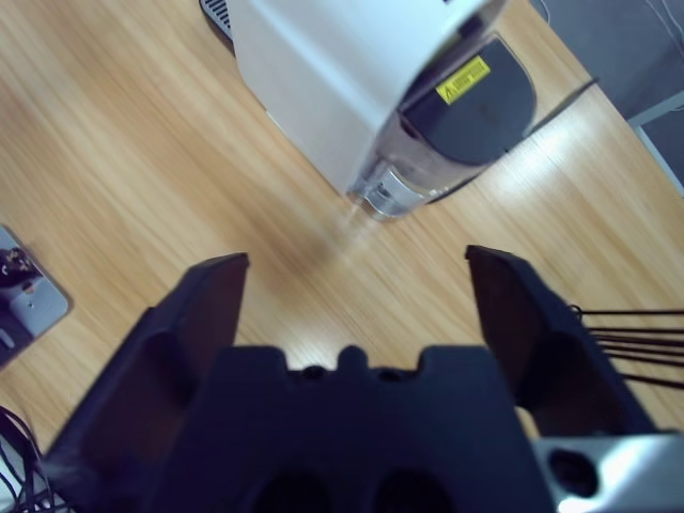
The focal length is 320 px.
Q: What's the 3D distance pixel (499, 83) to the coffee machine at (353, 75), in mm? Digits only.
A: 102
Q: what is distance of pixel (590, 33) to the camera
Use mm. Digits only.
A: 1492
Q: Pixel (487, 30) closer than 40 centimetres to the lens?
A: Yes
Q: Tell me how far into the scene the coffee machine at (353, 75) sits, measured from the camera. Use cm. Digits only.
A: 20.6
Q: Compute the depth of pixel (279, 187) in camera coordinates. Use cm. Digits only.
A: 34.9
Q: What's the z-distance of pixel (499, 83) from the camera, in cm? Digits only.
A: 21.8
